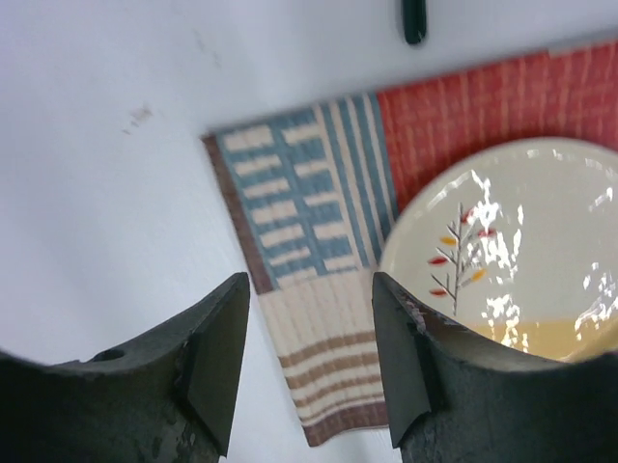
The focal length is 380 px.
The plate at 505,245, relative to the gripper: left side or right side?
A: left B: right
B
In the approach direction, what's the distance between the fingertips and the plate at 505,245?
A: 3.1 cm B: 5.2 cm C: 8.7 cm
C
